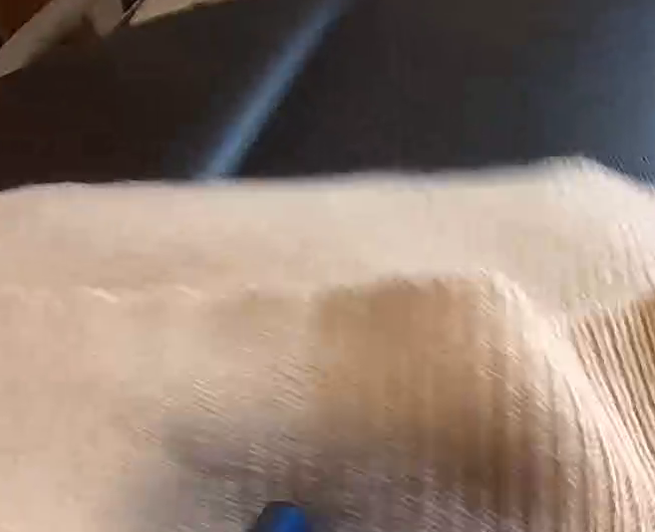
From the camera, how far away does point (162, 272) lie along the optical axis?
0.208m

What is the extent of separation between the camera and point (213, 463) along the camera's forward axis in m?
0.145

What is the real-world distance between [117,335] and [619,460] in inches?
5.88

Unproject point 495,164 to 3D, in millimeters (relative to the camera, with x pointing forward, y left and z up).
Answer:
(214, -59, 37)

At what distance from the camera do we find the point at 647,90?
22.1cm

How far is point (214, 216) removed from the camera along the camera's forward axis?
0.744ft

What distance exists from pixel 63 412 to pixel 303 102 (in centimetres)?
17.9

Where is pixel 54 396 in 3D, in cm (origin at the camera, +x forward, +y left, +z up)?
(18.0, 8.9, -3.7)

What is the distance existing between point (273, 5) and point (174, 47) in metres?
0.073

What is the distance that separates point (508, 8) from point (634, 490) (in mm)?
272

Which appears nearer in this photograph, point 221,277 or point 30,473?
point 30,473

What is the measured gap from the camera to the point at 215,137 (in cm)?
29.2

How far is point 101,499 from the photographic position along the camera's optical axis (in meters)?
0.149

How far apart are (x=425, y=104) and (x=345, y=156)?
0.044 metres

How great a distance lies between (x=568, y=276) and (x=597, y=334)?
26mm

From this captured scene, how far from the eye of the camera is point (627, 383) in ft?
0.409

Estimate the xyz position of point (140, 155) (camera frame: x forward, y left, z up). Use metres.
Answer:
(0.307, 0.099, 0.058)

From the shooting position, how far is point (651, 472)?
110 millimetres

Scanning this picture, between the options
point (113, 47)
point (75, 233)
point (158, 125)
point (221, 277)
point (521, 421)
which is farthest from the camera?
point (113, 47)

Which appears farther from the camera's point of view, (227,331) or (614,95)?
(614,95)

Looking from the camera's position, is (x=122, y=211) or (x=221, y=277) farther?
(x=122, y=211)

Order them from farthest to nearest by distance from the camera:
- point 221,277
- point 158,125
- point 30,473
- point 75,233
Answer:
point 158,125 > point 75,233 > point 221,277 > point 30,473

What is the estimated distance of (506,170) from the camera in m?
0.210
